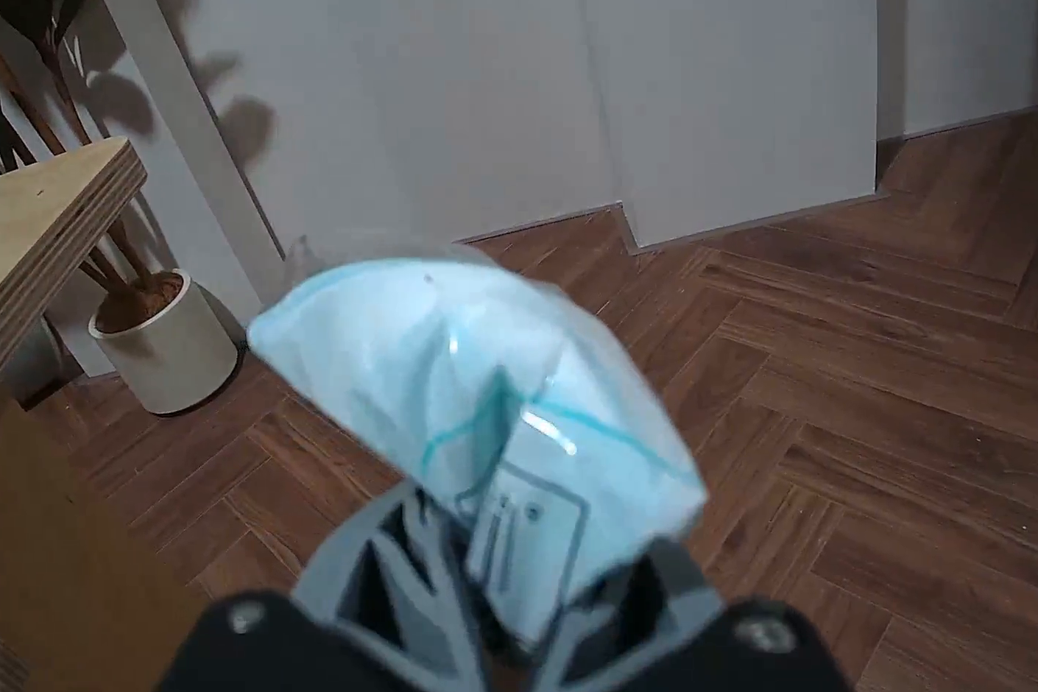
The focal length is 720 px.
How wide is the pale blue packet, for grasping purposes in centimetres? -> 3.5
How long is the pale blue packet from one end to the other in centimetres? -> 5.9
